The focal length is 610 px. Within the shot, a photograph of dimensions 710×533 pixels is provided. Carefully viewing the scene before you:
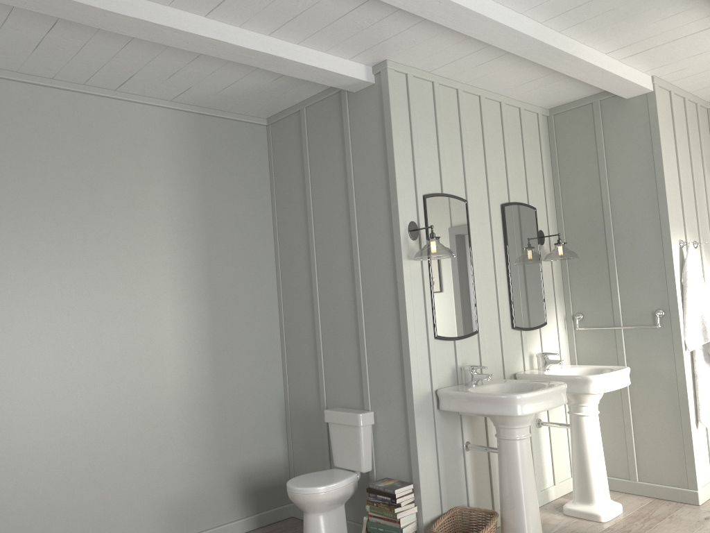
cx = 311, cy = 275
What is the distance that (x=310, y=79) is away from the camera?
344 centimetres

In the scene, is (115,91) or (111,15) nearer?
(111,15)

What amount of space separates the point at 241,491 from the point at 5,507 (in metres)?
1.42

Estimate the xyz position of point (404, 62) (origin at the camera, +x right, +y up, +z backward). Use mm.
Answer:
(535, 1230, -3537)

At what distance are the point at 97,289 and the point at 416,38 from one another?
2.23 metres

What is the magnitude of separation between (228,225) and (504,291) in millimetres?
1877

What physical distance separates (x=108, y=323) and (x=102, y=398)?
421mm

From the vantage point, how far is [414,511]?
331 cm

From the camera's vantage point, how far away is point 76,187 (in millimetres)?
3465

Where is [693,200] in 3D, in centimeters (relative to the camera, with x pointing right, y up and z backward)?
(270, 53, -434)

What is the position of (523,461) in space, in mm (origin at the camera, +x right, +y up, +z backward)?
(1133, -997, -3294)

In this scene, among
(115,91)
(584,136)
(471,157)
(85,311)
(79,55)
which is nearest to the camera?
(79,55)

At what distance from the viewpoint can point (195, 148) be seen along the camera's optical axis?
157 inches

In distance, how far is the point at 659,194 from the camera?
4.03m

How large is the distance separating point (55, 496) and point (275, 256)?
2017mm

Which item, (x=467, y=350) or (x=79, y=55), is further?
(x=467, y=350)

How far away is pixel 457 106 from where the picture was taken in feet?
12.8

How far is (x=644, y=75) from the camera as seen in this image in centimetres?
398

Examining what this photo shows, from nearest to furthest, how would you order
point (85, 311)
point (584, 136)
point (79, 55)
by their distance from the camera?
point (79, 55) < point (85, 311) < point (584, 136)

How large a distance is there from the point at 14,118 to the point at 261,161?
161 centimetres

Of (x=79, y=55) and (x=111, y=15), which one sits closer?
(x=111, y=15)

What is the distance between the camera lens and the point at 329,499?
3.36 m

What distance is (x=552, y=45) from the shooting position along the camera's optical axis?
3.21 m
